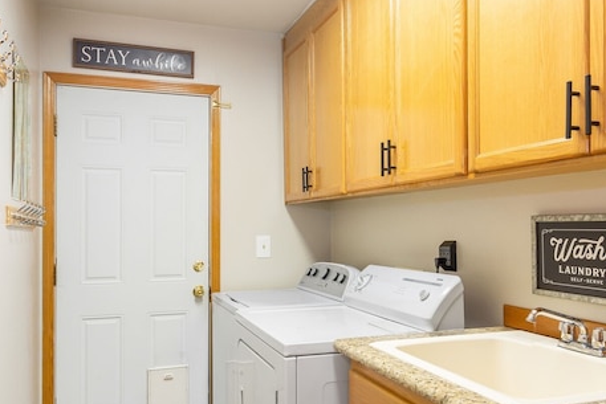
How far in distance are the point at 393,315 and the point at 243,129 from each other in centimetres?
157

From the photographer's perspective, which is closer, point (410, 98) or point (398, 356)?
point (398, 356)

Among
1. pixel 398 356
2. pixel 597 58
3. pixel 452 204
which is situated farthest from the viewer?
pixel 452 204

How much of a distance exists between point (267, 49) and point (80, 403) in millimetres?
2216

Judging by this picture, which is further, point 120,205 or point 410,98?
point 120,205

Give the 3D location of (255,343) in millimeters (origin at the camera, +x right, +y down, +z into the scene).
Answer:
(-179, 530, 1936)

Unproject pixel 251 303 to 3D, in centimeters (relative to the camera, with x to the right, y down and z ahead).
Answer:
(-24, 48, 245)

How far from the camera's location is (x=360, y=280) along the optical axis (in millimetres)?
2342

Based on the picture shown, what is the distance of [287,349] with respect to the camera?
1.57 m

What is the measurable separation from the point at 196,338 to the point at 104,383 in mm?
529

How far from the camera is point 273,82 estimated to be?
3140mm

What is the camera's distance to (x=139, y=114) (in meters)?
2.88

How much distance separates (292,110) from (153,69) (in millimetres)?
789

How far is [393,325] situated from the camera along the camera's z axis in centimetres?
186

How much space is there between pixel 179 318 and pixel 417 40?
1952mm

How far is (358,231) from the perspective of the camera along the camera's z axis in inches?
113

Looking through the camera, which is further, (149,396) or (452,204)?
(149,396)

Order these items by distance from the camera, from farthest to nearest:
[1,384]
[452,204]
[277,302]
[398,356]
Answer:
[277,302], [452,204], [1,384], [398,356]

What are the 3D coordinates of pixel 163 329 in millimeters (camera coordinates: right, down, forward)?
(-767, 702, 2861)

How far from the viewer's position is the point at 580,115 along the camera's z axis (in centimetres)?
115

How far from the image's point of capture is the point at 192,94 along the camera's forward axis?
2980 mm

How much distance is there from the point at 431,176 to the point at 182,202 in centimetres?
167

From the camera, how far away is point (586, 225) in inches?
58.2
